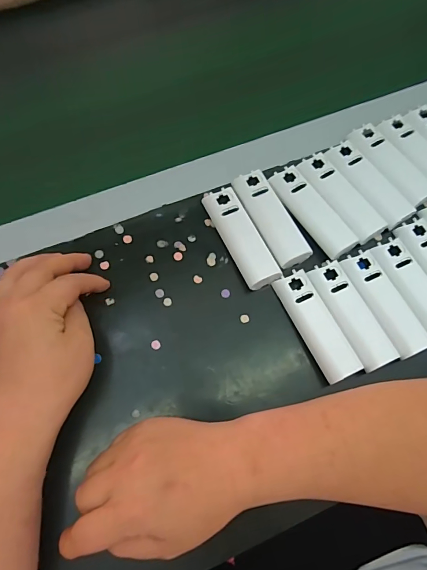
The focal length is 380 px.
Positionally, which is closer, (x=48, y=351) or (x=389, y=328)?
(x=48, y=351)

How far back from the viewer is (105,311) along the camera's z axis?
0.340 meters

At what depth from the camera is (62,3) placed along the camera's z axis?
489mm

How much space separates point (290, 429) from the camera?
26.1 cm

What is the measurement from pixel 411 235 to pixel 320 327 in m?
0.132

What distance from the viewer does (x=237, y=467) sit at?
0.250 metres

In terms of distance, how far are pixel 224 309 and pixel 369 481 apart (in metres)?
0.173

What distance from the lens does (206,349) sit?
33.1cm

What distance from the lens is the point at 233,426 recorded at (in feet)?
0.891

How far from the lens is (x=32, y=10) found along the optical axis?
0.485 meters

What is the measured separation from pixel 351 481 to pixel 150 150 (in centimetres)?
50.2

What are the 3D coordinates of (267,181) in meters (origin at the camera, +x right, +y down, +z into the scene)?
(0.053, -0.101, 0.378)

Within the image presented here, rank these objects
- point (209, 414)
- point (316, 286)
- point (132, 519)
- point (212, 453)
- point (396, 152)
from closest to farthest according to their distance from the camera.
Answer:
point (132, 519) → point (212, 453) → point (209, 414) → point (316, 286) → point (396, 152)

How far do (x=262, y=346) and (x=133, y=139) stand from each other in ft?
1.266

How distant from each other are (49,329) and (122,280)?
0.099 m

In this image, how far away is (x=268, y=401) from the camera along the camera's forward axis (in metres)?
0.320

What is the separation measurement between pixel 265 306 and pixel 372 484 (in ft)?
0.531

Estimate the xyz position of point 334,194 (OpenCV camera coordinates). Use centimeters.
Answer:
(11.8, -8.7, 37.5)

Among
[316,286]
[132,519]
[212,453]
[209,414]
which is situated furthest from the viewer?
[316,286]

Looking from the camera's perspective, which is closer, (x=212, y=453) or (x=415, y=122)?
(x=212, y=453)

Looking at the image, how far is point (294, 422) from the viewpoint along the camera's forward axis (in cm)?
26.5

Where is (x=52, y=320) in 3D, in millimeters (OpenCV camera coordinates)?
(-114, 26, 267)

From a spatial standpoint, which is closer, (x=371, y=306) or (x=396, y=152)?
(x=371, y=306)
